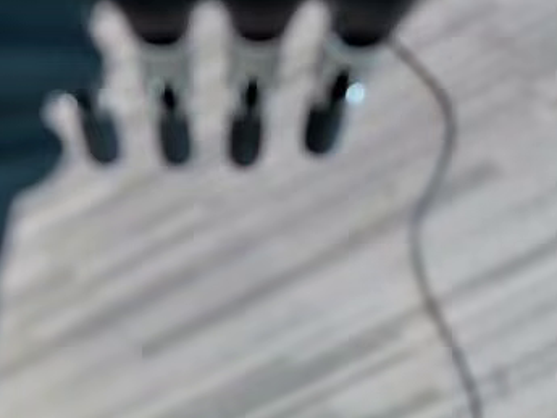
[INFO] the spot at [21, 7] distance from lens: 2.6 in
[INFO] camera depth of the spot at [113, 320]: 25.3 in
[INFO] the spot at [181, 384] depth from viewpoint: 23.9 in
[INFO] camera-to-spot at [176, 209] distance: 27.1 in
